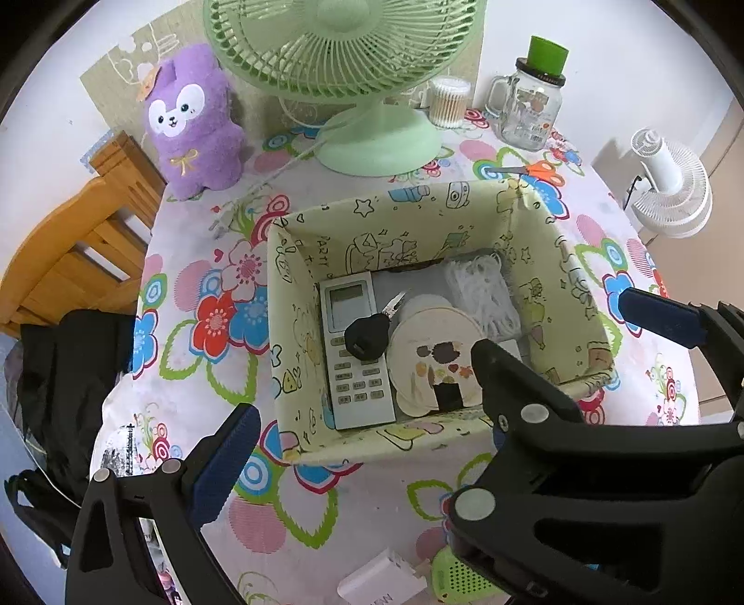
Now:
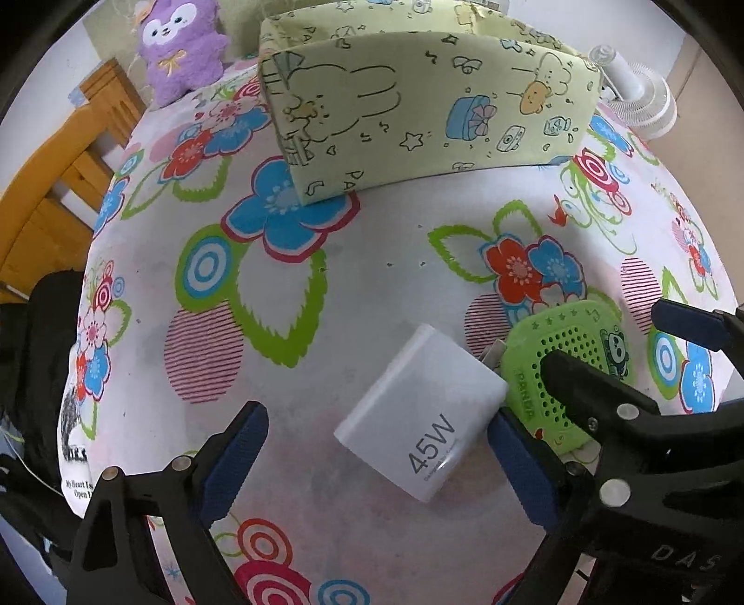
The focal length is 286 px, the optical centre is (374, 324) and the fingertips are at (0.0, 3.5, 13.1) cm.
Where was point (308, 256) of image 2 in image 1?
[326, 491]
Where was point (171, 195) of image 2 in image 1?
[207, 382]
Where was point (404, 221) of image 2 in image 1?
[392, 476]
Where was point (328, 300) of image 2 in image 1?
[337, 522]
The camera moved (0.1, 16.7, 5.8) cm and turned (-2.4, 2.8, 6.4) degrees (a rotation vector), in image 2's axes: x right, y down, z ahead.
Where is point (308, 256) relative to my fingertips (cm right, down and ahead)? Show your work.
In image 1: (326, 491)
Lens distortion: too large to triangulate
Estimated depth ≈ 14.6 cm
Right of the camera ≈ -3.5 cm
Down from the camera ≈ -3.6 cm
From the fingertips = (right, down, depth) - fingertips = (-3.5, -3.6, 14.6) - (0.0, 3.5, 13.1) = (-3.5, -7.1, 1.5) cm
Is that point where the fingertips would close? no
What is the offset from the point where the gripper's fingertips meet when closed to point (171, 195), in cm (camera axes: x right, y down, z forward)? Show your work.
In image 1: (207, 382)
Lens distortion: too large to triangulate
Estimated depth ≈ 17.1 cm
Right of the camera ≈ -16.5 cm
Down from the camera ≈ -10.5 cm
From the fingertips = (right, down, depth) - fingertips = (-16.5, -10.5, 17.1) - (0.0, 3.5, 13.1) = (-16.5, -14.0, 4.0) cm
Is that point where the fingertips would close? no
